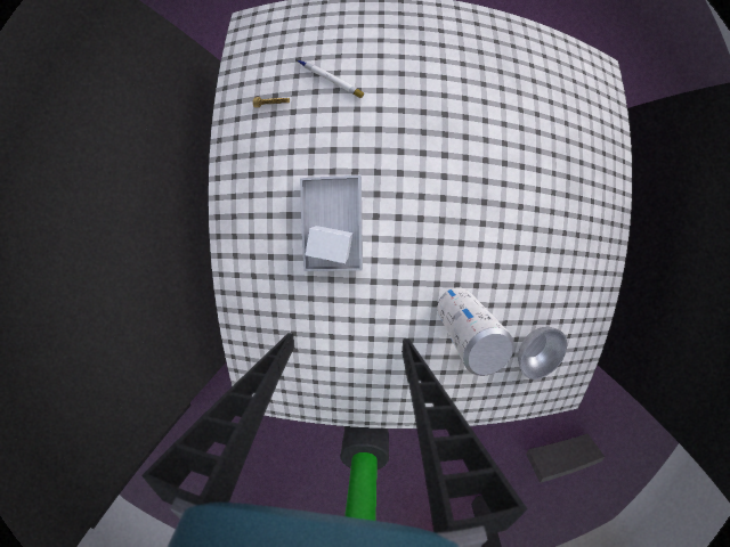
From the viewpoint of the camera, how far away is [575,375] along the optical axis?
0.38m

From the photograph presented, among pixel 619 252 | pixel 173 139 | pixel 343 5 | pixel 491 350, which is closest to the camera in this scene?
pixel 491 350

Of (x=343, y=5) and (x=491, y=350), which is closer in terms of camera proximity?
(x=491, y=350)

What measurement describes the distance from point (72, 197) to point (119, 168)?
0.09 m

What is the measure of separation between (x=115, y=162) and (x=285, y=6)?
1.109 feet

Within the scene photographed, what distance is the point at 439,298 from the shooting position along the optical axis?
0.36 m

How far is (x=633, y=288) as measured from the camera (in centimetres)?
44.8

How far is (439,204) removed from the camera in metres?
0.33

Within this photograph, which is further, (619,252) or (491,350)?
(619,252)

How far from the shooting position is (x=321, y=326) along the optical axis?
37.4 centimetres

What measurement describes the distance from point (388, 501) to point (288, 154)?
2.04 metres

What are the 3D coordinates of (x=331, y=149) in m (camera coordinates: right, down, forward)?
(-0.042, -0.155, 0.316)

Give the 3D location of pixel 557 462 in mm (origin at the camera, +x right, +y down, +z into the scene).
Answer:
(1162, 1141, 1074)

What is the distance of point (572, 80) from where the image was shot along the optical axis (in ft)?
0.85

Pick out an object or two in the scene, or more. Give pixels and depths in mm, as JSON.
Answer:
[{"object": "can", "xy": [475, 333], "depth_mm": 230}, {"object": "tray", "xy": [332, 213], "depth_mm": 333}, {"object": "bolt", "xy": [266, 101], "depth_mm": 293}, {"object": "bowl", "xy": [542, 352], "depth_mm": 364}, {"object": "pen", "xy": [332, 79], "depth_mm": 284}, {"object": "block", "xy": [329, 244], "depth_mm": 304}]

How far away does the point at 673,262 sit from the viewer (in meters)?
0.32

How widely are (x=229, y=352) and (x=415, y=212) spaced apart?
14.07 inches

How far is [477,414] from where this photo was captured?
40.4 cm
